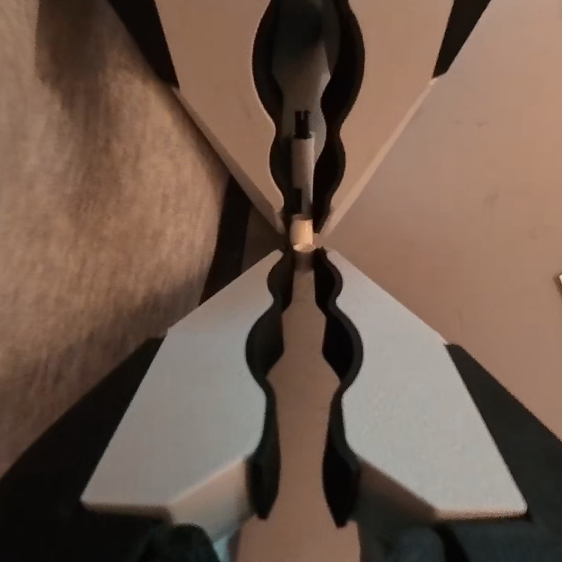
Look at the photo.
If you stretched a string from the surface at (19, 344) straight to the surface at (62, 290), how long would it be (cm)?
1.6 cm
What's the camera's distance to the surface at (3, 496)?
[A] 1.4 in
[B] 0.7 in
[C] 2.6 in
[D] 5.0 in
C
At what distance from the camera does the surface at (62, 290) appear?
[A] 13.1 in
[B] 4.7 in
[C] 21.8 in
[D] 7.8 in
B
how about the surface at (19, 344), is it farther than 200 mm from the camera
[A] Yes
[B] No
B
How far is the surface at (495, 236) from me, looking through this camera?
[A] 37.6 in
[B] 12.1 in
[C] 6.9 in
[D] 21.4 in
C
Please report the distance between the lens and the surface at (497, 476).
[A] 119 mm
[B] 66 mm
B
